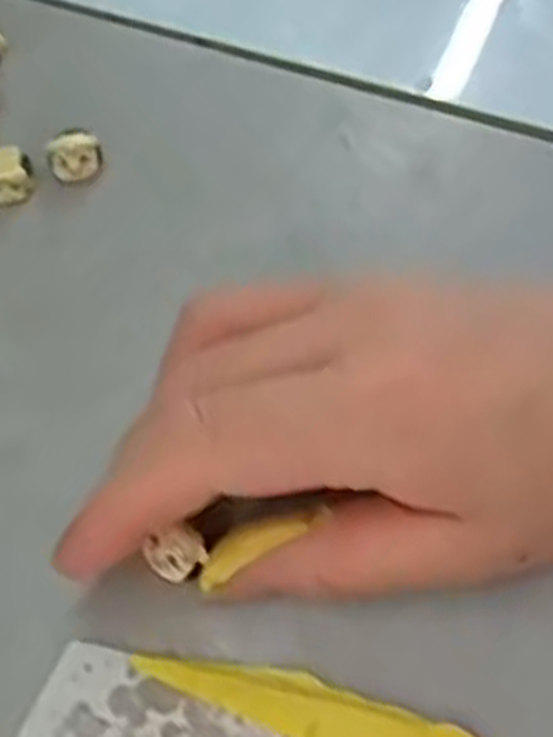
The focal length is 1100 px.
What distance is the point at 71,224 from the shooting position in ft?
1.053

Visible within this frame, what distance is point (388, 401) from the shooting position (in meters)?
0.224

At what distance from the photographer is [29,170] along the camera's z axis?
32.3 cm

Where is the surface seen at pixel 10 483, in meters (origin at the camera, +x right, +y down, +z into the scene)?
(-0.069, 0.029, 0.284)

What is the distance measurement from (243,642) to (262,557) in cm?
2.1

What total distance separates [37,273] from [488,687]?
0.162 meters

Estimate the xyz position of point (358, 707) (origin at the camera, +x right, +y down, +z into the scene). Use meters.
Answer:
(0.018, 0.073, 0.252)

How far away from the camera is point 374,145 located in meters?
0.327

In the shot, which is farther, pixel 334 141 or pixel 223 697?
pixel 334 141

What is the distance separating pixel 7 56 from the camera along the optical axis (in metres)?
0.349

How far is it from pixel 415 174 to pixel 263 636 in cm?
14.1

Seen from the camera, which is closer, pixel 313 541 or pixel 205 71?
pixel 313 541

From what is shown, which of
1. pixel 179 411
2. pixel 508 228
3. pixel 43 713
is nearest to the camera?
pixel 179 411

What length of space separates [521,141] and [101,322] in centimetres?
13.5

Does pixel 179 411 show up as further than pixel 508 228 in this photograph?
No

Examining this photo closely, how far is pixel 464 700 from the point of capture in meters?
0.253

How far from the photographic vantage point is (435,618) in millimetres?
259

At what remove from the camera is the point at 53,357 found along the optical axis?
304 millimetres

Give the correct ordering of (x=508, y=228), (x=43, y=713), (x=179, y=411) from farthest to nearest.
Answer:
(x=508, y=228), (x=43, y=713), (x=179, y=411)

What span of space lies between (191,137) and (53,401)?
9.2 cm

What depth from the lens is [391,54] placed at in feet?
1.235

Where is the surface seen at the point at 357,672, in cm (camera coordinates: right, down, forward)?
(1.7, 6.7, 25.4)

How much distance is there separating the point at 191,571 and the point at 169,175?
0.123m
